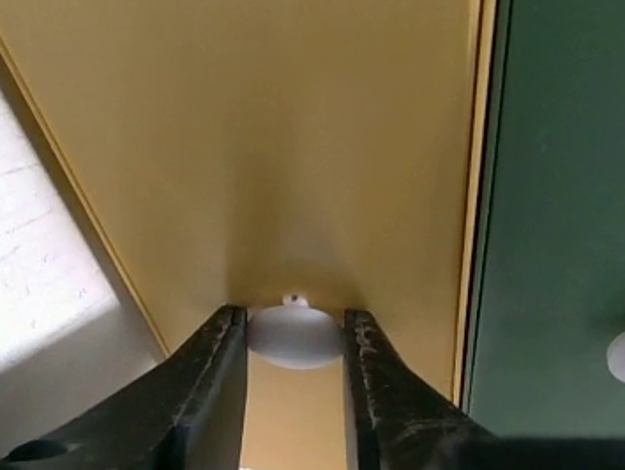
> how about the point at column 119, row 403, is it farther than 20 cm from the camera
no
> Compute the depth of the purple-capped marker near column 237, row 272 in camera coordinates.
I can't see the purple-capped marker here.
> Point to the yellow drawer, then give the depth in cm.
column 246, row 80, 10.2 cm
